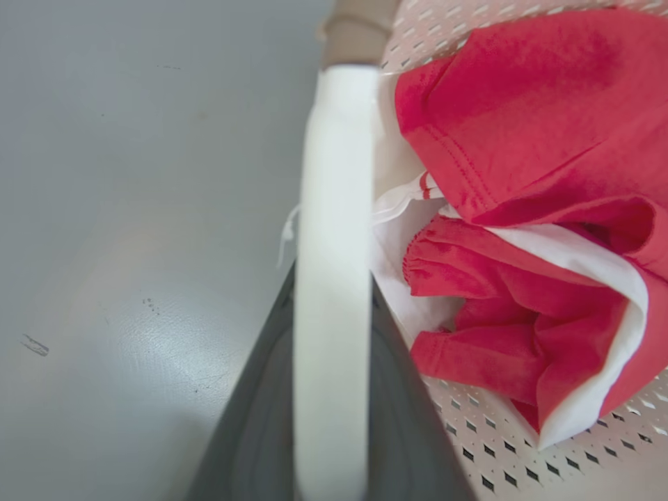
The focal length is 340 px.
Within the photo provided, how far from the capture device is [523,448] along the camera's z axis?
0.17 metres

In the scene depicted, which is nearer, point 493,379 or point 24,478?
point 493,379

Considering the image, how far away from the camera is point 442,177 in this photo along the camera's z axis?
13.8 centimetres

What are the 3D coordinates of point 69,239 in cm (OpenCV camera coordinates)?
(-21.6, -0.9, 26.5)

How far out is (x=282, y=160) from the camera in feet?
0.95

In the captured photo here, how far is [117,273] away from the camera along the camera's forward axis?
0.28 m

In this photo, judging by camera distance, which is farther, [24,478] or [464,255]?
[24,478]

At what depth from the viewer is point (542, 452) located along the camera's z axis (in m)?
0.17

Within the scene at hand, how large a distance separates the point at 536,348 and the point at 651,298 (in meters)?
0.05

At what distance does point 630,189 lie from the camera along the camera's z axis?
0.13 meters

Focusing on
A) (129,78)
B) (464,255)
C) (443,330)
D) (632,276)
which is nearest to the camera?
(632,276)

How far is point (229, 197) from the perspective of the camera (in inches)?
11.50

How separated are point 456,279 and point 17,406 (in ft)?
1.22

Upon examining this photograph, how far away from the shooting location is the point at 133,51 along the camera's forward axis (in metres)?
0.25

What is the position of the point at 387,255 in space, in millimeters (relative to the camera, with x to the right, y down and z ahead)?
(29, 3, 188)

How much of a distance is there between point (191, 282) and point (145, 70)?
17.9 cm

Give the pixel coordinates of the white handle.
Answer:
(333, 174)

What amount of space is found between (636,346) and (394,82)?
0.484ft
